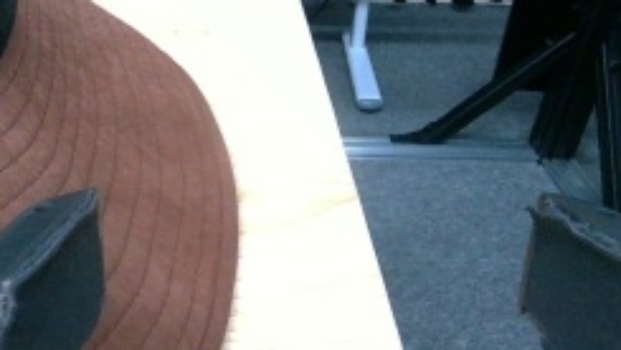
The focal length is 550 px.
the spot at [287, 290] depth from viewpoint: 172 mm
the spot at [181, 158] depth from viewpoint: 212 mm
the spot at [51, 183] depth from viewpoint: 159 mm
the spot at [617, 46] depth from viewpoint: 1172 mm
the spot at [500, 158] depth from viewpoint: 1380 mm
the spot at [449, 285] depth from viewpoint: 1025 mm
the spot at [584, 249] depth: 83 mm
